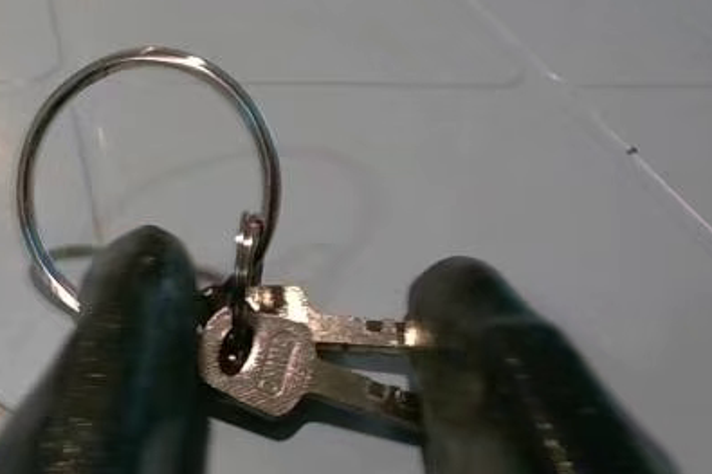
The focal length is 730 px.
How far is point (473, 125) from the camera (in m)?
0.158
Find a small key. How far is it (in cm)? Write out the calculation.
Position in the image: (283, 300)
Endpoints: (248, 298), (406, 349)
Size in the image = √((406 - 248)² + (349 - 298)²) = 166 px
Real size ≈ 2.5 cm
Depth = focal length × real size / size in the image = 730 × 2.5 / 166 = 11.0 cm
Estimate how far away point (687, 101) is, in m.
0.175
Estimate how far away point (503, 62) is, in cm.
18.0
